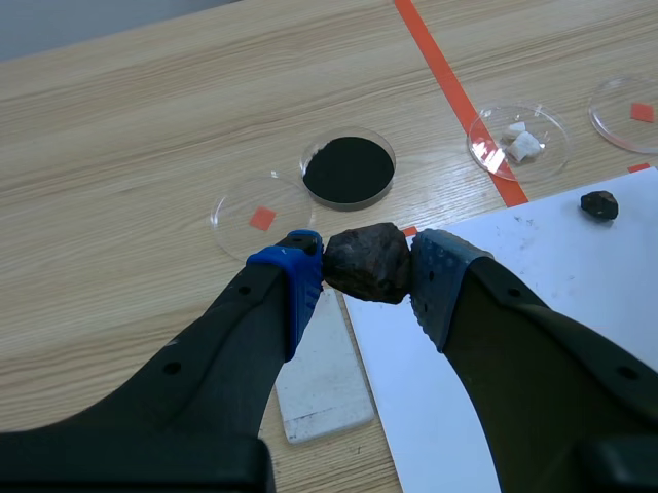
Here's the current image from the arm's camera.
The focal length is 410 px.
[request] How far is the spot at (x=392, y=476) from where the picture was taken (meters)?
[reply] Approx. 0.268 meters
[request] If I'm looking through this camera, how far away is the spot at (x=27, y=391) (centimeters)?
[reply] Approx. 31.7 centimeters
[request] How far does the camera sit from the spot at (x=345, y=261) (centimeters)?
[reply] Approx. 14.1 centimeters
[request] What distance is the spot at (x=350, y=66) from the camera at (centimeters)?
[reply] Approx. 44.8 centimeters
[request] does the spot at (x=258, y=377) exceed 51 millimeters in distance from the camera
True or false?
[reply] True
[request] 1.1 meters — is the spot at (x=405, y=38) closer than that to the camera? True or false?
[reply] True
